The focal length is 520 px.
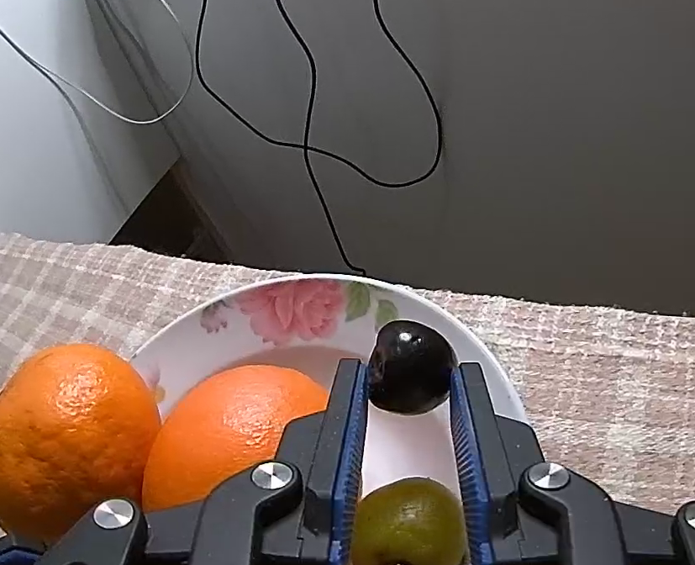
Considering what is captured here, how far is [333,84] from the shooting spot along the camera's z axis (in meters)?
0.483

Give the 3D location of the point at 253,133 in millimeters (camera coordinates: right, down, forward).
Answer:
(-113, -173, 585)

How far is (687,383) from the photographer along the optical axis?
0.505 feet

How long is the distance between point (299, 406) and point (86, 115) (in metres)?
0.562

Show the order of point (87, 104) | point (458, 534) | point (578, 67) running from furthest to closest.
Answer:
1. point (87, 104)
2. point (578, 67)
3. point (458, 534)

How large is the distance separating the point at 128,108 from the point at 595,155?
0.554 m

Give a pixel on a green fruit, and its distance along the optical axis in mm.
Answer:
[410, 535], 116 mm

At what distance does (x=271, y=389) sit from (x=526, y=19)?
0.364m

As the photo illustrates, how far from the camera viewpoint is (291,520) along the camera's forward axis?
0.250 ft

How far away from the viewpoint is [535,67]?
1.284 ft

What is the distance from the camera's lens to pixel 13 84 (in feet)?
1.481

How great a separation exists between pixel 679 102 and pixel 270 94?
40.5 cm

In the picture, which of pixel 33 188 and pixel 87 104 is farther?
pixel 87 104

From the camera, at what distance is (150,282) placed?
300 millimetres

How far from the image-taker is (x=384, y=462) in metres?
0.170

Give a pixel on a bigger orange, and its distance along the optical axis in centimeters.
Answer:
[67,439], 12.6 centimeters

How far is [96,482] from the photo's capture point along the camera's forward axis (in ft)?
0.419

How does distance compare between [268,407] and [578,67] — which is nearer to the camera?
[268,407]

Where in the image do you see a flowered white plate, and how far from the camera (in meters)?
[307,304], 0.203 meters

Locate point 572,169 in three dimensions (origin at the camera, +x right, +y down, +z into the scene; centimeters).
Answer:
(21.6, -10.8, 45.6)
